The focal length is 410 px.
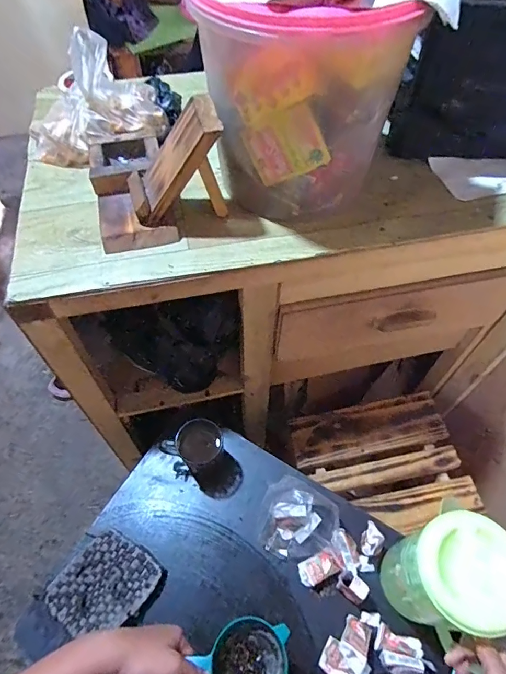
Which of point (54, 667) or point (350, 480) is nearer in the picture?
point (54, 667)

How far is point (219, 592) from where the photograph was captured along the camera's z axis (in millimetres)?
580

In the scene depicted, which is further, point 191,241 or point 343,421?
point 343,421

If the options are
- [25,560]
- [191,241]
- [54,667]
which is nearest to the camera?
[54,667]

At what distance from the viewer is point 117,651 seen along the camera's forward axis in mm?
402

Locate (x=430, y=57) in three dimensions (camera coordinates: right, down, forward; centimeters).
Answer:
(23.5, -36.9, 54.8)

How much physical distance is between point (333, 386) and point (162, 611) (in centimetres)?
57.2

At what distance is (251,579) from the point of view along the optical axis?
589mm

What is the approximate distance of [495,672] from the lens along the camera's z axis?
1.289 feet

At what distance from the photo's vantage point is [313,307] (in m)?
0.625

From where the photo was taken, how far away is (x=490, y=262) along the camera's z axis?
0.638 meters

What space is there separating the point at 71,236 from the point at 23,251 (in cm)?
6.4

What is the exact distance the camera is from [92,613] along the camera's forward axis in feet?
1.860

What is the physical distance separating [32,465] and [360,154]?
1419mm

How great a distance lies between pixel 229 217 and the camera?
0.581 m

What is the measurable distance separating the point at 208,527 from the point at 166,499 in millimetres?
81

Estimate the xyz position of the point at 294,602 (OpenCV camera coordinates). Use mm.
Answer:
(58, 369, 575)

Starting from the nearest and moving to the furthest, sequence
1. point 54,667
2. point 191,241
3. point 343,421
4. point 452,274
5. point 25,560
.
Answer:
point 54,667, point 191,241, point 452,274, point 343,421, point 25,560

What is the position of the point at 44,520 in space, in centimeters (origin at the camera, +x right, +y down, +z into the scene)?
(-68.0, 59.8, 135.0)

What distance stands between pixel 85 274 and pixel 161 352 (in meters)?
0.290

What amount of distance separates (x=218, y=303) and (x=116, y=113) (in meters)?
0.341

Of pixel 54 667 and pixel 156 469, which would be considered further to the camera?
pixel 156 469

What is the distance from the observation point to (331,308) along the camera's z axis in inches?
25.41
